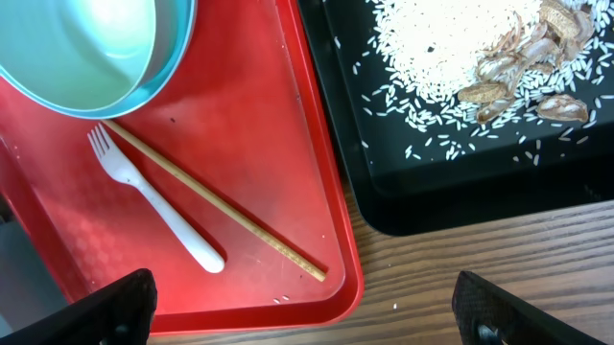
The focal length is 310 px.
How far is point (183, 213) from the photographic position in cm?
26.5

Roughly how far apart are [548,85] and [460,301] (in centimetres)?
16.2

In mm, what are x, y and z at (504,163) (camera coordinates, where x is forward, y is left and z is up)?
(204, -132, 5)

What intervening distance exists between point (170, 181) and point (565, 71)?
281 mm

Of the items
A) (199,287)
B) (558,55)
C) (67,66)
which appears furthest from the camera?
(199,287)

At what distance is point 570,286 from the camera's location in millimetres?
229

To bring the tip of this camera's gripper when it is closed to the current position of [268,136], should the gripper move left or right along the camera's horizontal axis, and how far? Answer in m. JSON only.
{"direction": "left", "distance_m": 0.026}

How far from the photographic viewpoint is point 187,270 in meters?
0.288

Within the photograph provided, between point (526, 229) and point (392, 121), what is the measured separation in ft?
0.411

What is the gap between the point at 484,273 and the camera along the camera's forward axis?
23.8 centimetres

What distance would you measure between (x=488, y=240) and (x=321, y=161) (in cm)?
13.7

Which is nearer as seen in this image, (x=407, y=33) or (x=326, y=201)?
(x=407, y=33)

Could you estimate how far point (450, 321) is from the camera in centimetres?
25.9

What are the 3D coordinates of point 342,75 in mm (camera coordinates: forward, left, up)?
(202, -25, 63)

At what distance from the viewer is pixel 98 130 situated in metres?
0.249

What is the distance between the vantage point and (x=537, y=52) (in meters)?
0.174

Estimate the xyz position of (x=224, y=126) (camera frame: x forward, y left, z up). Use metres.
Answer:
(0.231, 0.059, 0.033)

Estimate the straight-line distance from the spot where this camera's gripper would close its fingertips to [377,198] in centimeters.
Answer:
14.0

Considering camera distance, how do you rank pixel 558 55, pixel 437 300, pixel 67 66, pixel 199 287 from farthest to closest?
pixel 199 287 > pixel 437 300 > pixel 67 66 > pixel 558 55

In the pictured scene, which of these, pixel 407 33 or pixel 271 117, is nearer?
pixel 407 33

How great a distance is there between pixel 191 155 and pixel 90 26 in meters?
0.113

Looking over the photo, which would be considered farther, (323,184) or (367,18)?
(323,184)

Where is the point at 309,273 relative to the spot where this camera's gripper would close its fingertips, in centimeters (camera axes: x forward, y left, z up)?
(16.9, -0.5, -5.2)

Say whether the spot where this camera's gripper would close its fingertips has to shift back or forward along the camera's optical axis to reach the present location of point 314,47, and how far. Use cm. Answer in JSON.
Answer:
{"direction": "forward", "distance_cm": 8.5}

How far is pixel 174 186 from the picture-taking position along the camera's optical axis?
257mm

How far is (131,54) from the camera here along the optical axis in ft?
0.717

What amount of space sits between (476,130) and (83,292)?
392mm
